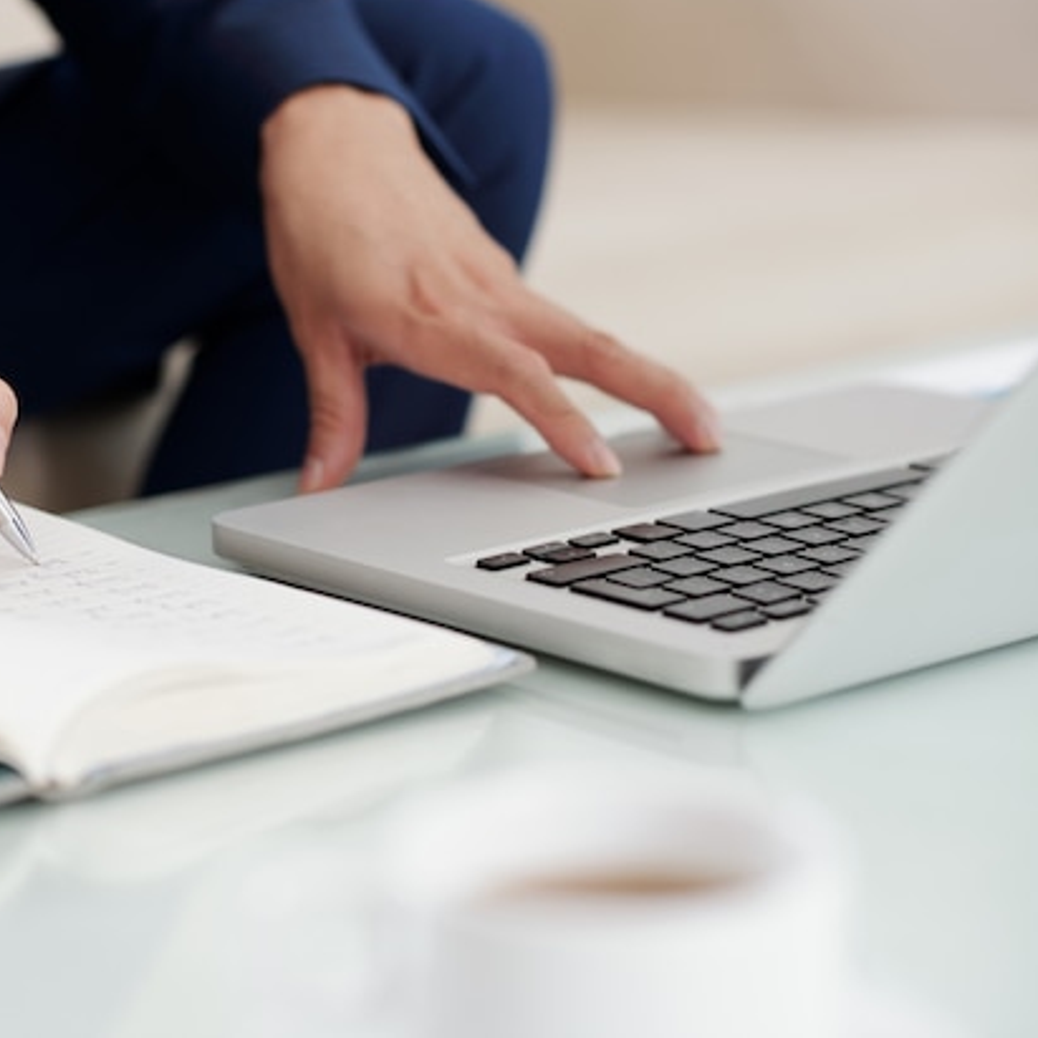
> What's the straight distance from the laptop keyboard at <728, 551> over to the laptop key at <822, 493>? (in centimeters)
7.8 centimetres
> How much is the distance from the surface at <289, 665> to the surface at <1034, 577>? (in centimeters)
19.2 centimetres
> I need to know which of the surface at <220, 465> and the laptop keyboard at <728, 551> is farther from the camera.
the surface at <220, 465>
> What is the true 3D distance from the surface at <61, 473> to the surface at <220, 465>? (in centimeters)
9.1 centimetres
> From the camera's point of view, which is nearer: the laptop key at <822, 493> or the surface at <61, 473>?
the laptop key at <822, 493>
> Tell me the distance between the camera and the surface at <1034, 577>. (in centimeters)
92.0 centimetres
> Checking: how far is the surface at <289, 665> from my camera right now? (in centimeters)
87.8 centimetres
